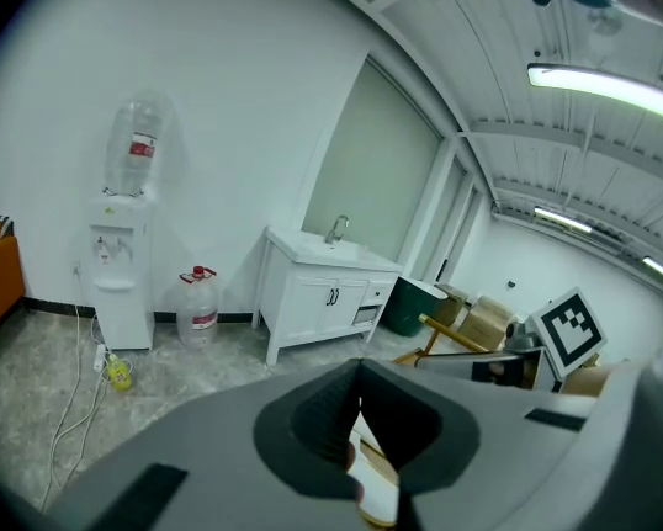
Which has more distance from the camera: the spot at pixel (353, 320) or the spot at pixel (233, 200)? the spot at pixel (353, 320)
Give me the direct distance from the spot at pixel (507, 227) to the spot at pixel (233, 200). around 5.09 meters
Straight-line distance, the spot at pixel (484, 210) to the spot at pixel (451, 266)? around 1.49 meters
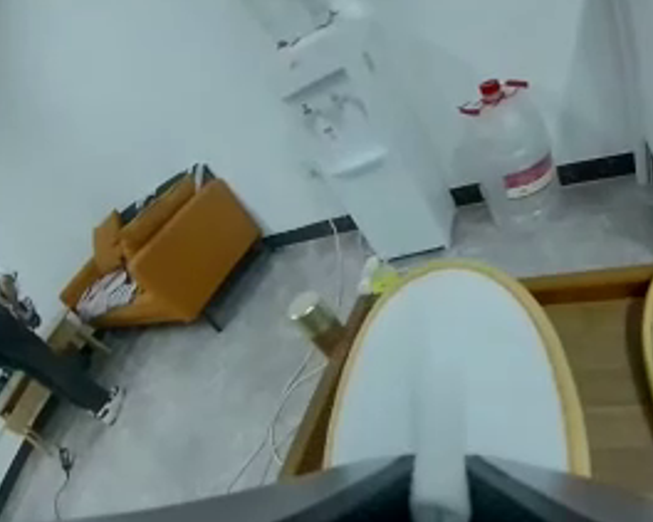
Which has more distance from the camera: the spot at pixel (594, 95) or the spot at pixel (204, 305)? the spot at pixel (204, 305)
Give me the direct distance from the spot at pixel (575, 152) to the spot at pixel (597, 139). around 0.09 meters
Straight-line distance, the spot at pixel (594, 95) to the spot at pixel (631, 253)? around 0.54 meters
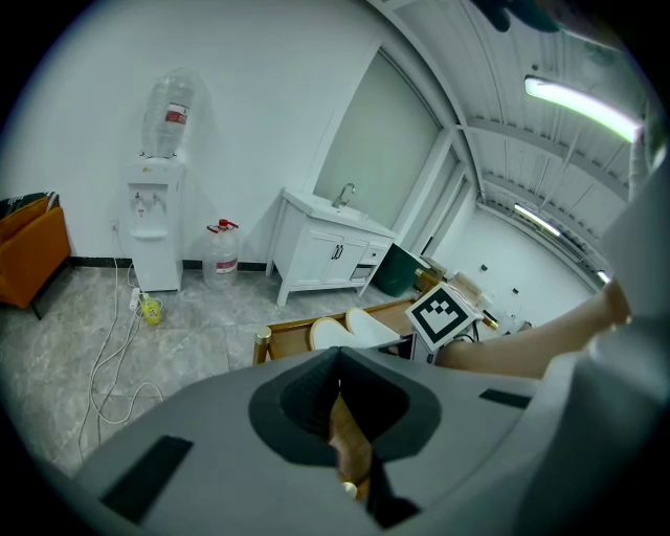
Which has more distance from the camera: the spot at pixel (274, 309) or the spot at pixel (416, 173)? the spot at pixel (416, 173)
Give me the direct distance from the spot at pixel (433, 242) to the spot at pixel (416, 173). around 1.83 meters
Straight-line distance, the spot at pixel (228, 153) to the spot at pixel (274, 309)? around 1.18 meters
